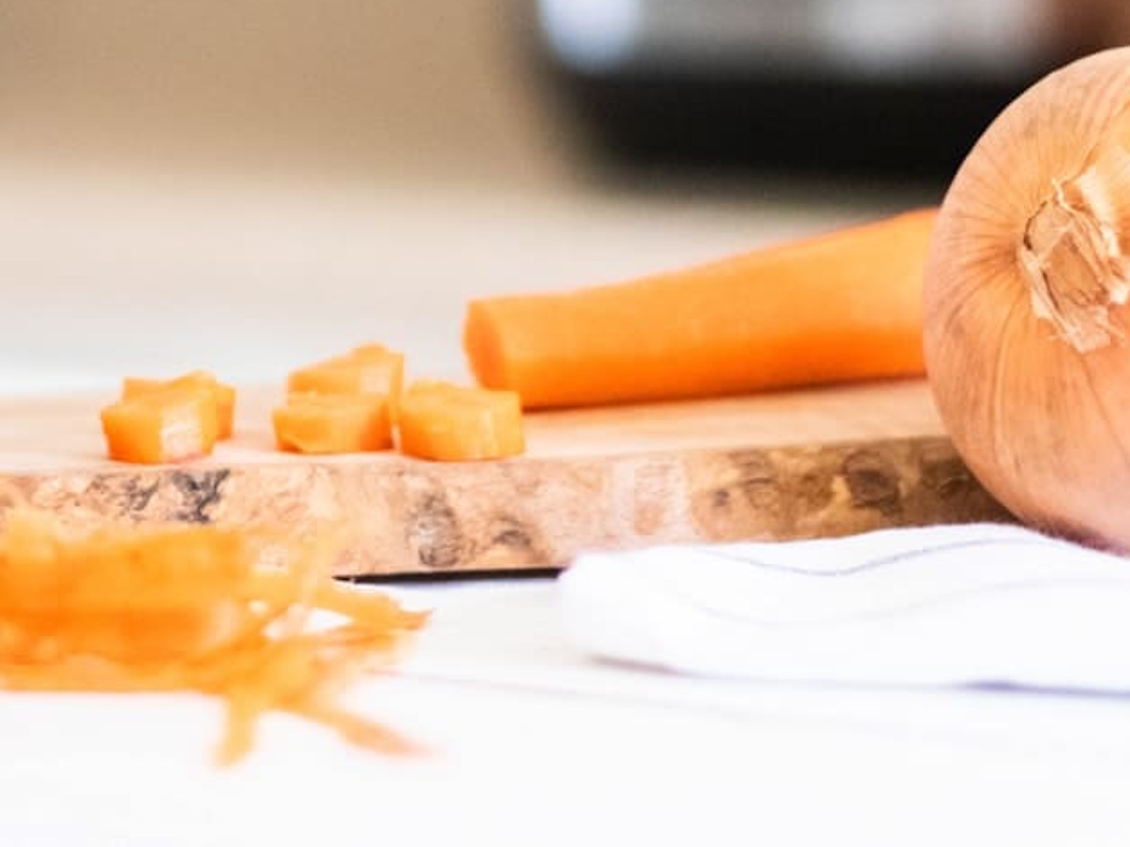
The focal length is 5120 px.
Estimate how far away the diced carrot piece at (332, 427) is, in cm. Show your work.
Edge pixels: (271, 424), (391, 424)
True size ~ 2.1 cm
Size in the image = 391 - 271 = 120 px
Distance from the camera = focal length * true size / size in the image = 5120 * 2.1 / 120 = 89.6 cm
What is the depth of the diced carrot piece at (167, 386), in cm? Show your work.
Edge pixels: (123, 379), (234, 427)
True size ~ 2.1 cm
Size in the image = sqrt((234 - 123)**2 + (427 - 379)**2) = 121 px
Distance from the camera = focal length * true size / size in the image = 5120 * 2.1 / 121 = 88.9 cm
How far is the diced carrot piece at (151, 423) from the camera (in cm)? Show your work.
Edge pixels: (102, 436), (217, 420)
True size ~ 2.0 cm
Size in the image = sqrt((217 - 102)**2 + (436 - 420)**2) = 116 px
Distance from the camera = focal length * true size / size in the image = 5120 * 2.0 / 116 = 88.3 cm
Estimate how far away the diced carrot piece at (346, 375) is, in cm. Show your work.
Edge pixels: (290, 371), (404, 378)
True size ~ 2.0 cm
Size in the image = sqrt((404 - 290)**2 + (378 - 371)**2) = 114 px
Distance from the camera = focal length * true size / size in the image = 5120 * 2.0 / 114 = 89.8 cm
